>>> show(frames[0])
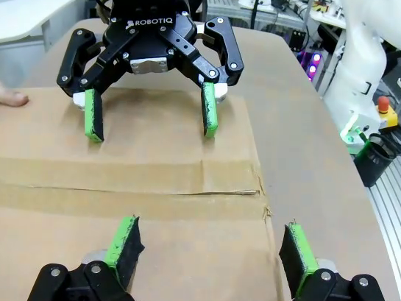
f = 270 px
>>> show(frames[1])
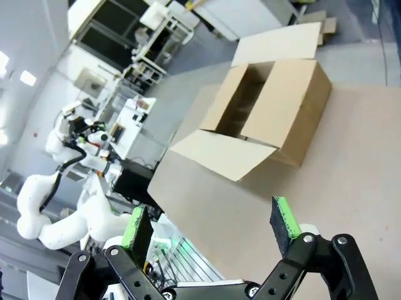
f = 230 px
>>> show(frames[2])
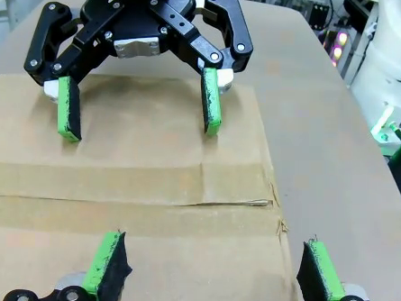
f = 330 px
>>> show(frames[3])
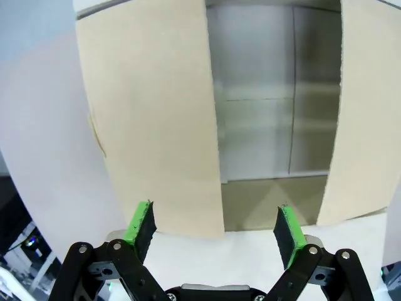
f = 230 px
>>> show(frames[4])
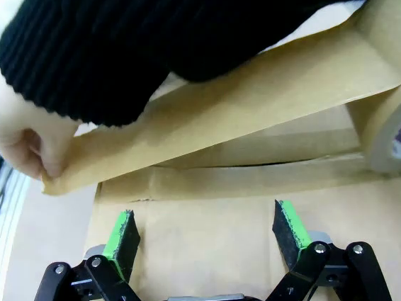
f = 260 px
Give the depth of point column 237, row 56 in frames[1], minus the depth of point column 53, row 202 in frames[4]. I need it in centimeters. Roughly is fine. 43 cm.
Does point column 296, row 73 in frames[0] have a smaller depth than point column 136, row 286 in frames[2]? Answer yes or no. No.
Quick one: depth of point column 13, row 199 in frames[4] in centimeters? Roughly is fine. 50 cm.
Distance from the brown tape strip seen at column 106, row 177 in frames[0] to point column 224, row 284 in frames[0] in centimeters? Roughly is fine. 11 cm.
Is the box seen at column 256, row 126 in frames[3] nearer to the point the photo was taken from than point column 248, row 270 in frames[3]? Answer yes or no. No.
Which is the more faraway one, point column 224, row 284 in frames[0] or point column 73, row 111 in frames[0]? Point column 73, row 111 in frames[0].
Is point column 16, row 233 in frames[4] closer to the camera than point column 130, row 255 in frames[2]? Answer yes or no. No.
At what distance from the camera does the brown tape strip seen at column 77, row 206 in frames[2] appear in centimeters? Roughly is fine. 17 cm.
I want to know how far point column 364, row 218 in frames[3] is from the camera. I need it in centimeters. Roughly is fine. 24 cm.
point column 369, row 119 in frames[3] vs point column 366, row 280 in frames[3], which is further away Point column 369, row 119 in frames[3].
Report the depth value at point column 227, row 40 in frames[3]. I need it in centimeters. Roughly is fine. 26 cm.
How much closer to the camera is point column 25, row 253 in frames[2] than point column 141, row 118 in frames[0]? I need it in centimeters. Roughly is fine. 9 cm.
